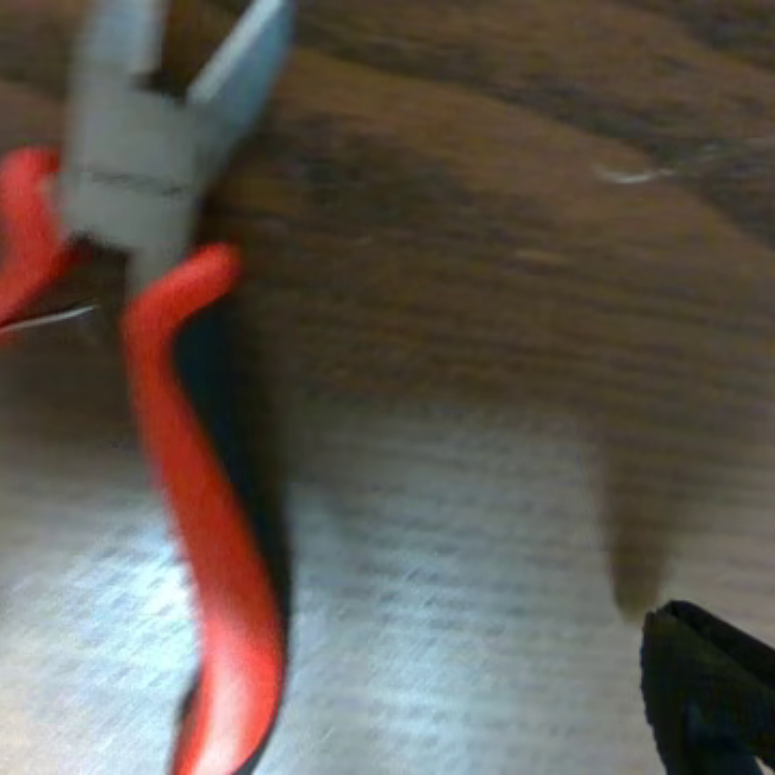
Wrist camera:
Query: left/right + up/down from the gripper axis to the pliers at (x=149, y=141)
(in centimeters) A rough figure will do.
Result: Left 2 centimeters, up 6 centimeters.
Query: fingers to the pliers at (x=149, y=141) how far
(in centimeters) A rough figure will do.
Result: 7 centimeters.
